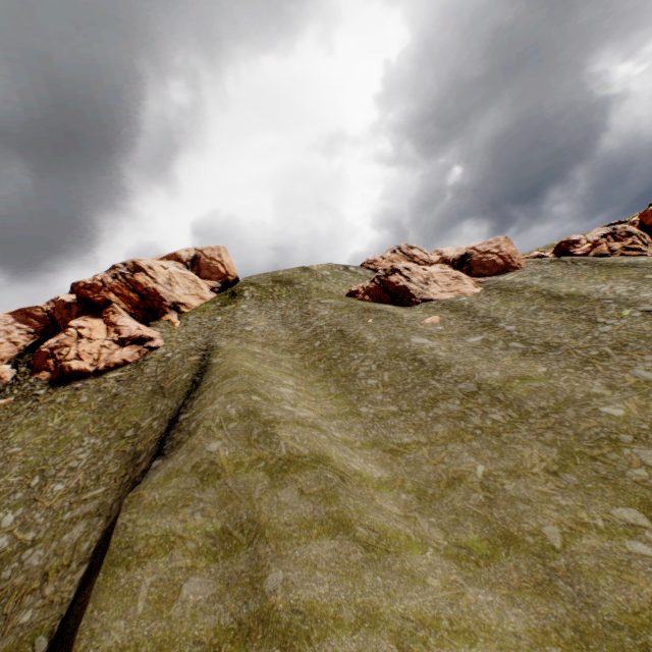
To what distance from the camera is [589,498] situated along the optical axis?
1459 cm

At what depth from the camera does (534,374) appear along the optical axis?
23484 millimetres

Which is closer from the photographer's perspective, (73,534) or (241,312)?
(73,534)

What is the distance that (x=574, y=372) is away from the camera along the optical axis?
74.4 feet

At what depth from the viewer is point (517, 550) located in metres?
12.9

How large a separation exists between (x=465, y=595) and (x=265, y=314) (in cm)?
4057

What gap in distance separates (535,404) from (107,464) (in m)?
30.8

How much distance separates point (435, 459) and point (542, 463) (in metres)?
5.26

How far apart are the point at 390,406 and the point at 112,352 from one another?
120ft

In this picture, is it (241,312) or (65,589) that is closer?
(65,589)

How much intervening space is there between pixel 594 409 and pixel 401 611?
16.5 metres

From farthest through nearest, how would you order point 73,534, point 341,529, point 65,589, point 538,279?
point 538,279 → point 73,534 → point 65,589 → point 341,529

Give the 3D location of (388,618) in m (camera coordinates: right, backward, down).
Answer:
(1.91, -9.96, 8.95)

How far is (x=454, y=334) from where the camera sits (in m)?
32.6

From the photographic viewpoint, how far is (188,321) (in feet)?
160

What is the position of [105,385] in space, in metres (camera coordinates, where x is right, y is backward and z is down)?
(-25.01, -36.97, 6.76)

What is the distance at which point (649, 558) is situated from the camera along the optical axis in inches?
472

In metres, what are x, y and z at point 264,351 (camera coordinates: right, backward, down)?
(-6.30, -33.34, 2.66)

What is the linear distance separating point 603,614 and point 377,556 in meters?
7.35

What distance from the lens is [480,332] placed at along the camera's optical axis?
3161 centimetres

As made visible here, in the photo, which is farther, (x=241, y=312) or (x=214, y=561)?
(x=241, y=312)

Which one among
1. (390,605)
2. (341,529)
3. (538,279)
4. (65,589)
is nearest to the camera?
(390,605)

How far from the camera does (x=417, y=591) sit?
11.0 metres
